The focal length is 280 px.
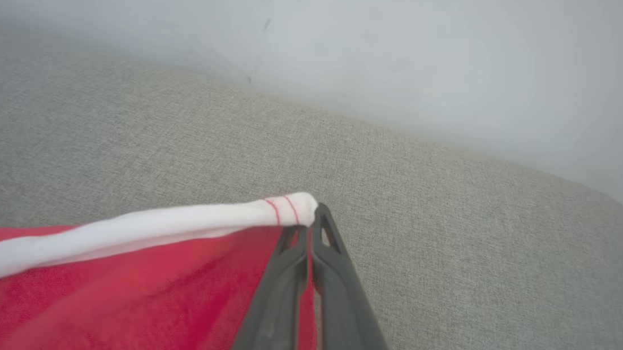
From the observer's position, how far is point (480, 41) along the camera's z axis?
314 millimetres

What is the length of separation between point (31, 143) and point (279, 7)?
28.5 cm

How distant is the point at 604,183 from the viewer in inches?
15.45

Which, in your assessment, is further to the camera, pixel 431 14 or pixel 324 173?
pixel 431 14

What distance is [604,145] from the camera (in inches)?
13.91

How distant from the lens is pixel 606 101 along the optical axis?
0.316 meters

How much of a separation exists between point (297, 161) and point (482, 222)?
0.519 ft

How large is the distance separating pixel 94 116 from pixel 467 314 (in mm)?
318

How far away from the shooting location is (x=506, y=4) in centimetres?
28.4

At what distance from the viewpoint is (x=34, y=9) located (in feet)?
1.442

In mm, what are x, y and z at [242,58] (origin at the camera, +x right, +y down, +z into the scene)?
(-98, -166, 414)

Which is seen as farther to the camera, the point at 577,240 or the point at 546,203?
the point at 546,203

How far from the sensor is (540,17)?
11.12 inches

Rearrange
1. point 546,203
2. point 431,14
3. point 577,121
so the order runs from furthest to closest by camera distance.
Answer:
point 577,121 → point 431,14 → point 546,203

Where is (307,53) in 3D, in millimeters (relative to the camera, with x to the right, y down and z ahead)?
(-5, -160, 383)

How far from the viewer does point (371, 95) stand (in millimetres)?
401

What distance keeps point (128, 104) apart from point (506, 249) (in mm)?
333

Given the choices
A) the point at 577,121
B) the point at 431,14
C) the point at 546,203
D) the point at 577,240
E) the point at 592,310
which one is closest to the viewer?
the point at 592,310

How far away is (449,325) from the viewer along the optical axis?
15.9 cm

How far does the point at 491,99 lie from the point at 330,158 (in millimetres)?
263

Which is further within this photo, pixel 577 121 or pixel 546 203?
pixel 577 121

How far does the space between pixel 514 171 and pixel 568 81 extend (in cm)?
15.6

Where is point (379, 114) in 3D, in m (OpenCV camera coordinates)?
(0.102, -0.090, 0.421)
